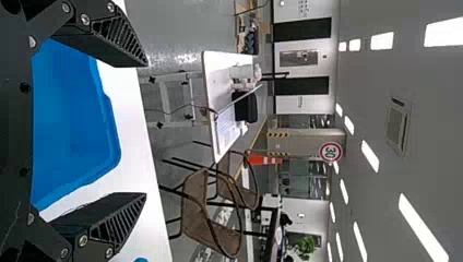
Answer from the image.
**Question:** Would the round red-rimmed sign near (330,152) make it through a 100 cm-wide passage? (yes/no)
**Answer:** yes

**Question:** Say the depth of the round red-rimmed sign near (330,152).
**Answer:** 4931 mm

